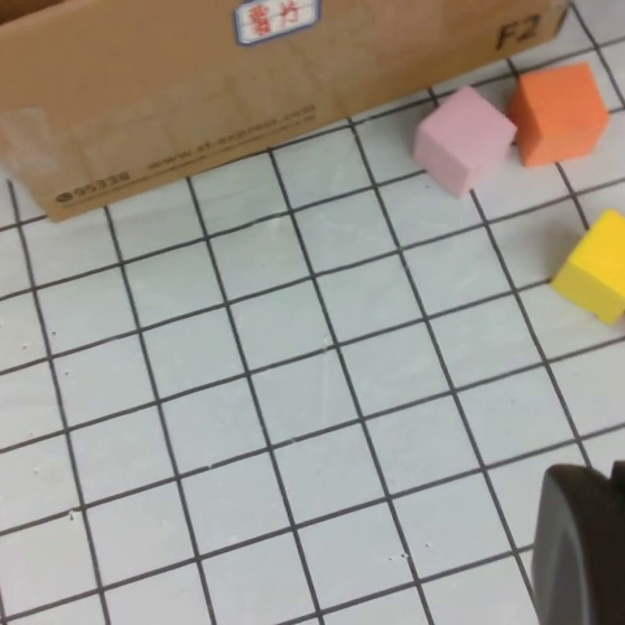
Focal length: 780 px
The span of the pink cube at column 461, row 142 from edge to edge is 0.046m.
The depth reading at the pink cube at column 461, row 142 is 0.401m.
